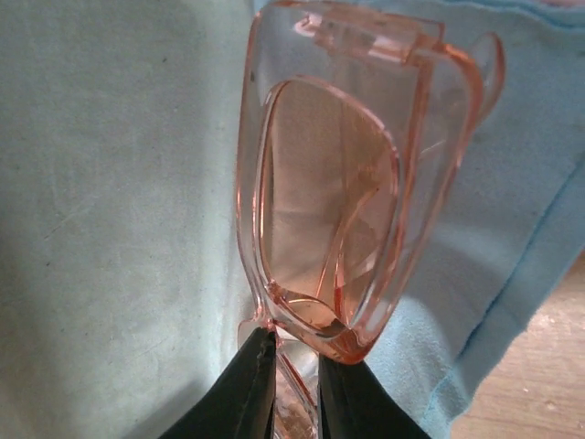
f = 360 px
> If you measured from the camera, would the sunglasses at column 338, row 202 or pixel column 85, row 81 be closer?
Pixel column 85, row 81, I think.
